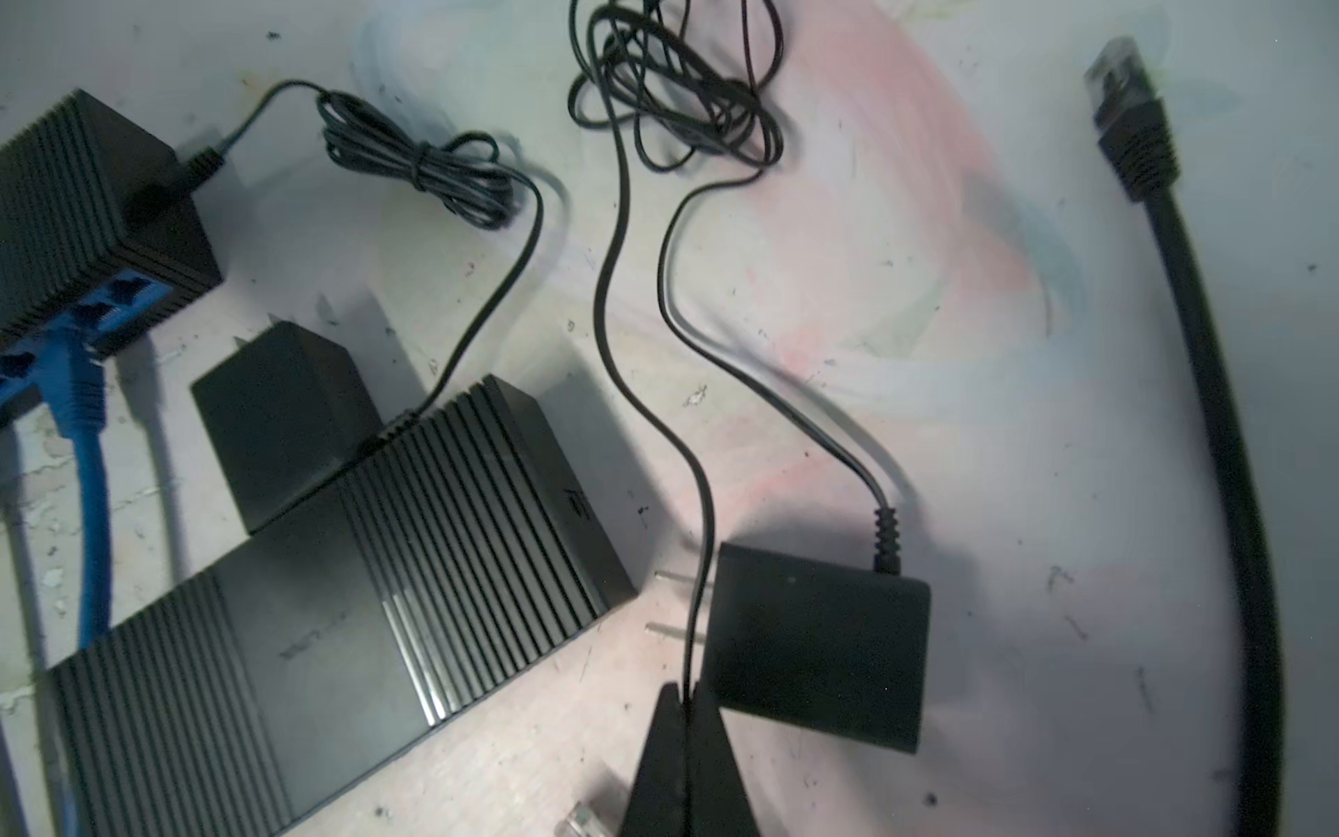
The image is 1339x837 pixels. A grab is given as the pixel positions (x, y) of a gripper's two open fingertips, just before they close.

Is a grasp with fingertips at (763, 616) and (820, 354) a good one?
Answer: No

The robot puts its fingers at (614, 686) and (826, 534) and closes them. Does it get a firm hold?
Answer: No

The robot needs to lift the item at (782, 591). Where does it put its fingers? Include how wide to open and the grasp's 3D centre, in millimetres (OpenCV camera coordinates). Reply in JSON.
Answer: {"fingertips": [[788, 751], [816, 513]], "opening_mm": 57, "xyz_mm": [32, 47, 126]}

